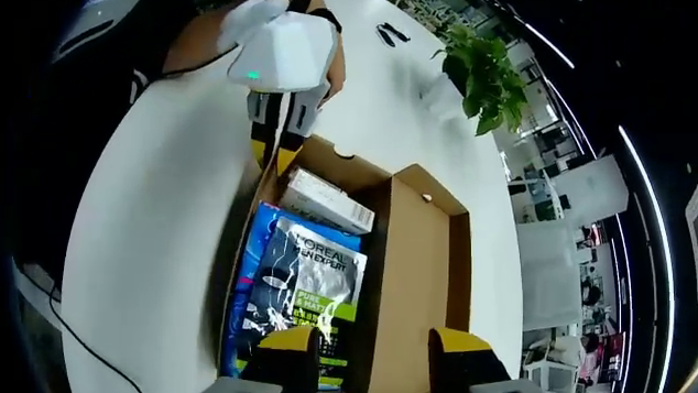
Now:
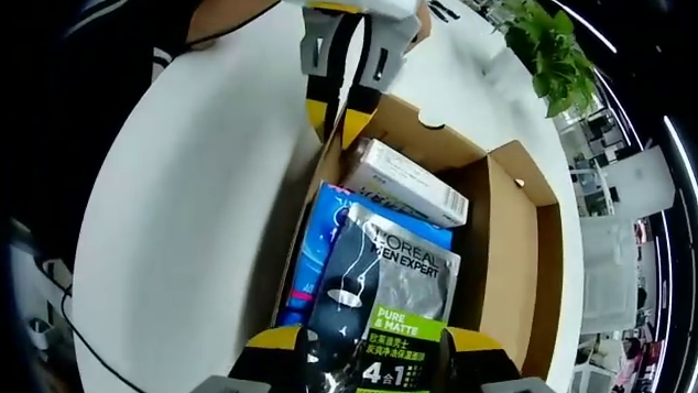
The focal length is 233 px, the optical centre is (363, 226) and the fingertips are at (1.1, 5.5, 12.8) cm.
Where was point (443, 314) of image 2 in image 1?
[352, 299]
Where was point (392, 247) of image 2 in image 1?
[308, 247]
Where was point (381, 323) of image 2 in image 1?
[301, 302]
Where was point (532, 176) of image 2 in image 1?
[438, 191]
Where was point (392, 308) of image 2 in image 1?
[309, 292]
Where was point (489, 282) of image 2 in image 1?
[385, 276]
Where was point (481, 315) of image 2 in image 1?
[380, 300]
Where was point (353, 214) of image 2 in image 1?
[280, 224]
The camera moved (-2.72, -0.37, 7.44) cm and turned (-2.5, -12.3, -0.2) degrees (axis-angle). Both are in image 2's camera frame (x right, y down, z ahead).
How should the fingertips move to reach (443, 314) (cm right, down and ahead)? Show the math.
Same point in image 1: (352, 299)
Lens distortion: too large to triangulate
Depth by eye: about 18.2 cm
Right of the camera: about 6.9 cm
Down from the camera: about 7.6 cm
Offset = (right, down, depth) - fingertips = (6.9, 7.6, 18.2) - (1.1, 5.5, 12.8) = (5.8, 2.1, 5.4) cm
Between the fingers? no
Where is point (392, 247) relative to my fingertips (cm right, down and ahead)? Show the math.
Same point in image 1: (308, 247)
Lens distortion: small
With the camera's turn undone = (308, 247) rotated by (2.5, 12.3, 0.2) degrees = (359, 236)
Parallax in x = 359 - 392 = -33 px
Pixels from centre = 359 - 363 = -4 px
Depth = (focal length * move right - pixels from centre * move ahead) / parallax = (233 * (-2.72) - (-4) * 7.44) / (-33) = (-633.76 - (-29.76)) / (-33) = -604 / (-33) = 18.3 cm
Right of the camera = (x - centre x) * depth / focal length = (392 - 363) * 18.3 / 233 = 2.3 cm
Down from the camera = (y - centre y) * depth / focal length = (247 - 226) * 18.3 / 233 = 1.6 cm
Offset = (right, down, depth) - fingertips = (2.3, 1.6, 18.3) - (1.1, 5.5, 12.8) = (1.2, -3.9, 5.5) cm
Between the fingers? no
